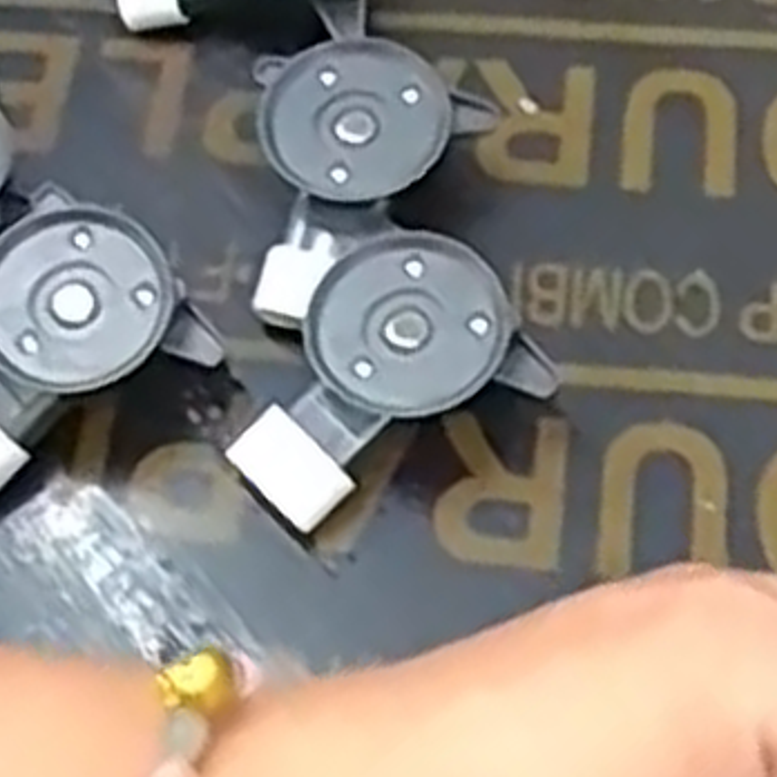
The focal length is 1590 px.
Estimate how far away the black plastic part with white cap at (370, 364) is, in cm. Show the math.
Endpoints: (225, 453), (506, 292)
Physical size ≈ 7.1 cm
Size in the image = sqrt((506 - 225)^2 + (453 - 292)^2) = 324 px
Depth = focal length * physical size / size in the image = 1590 * 7.1 / 324 = 34.8 cm
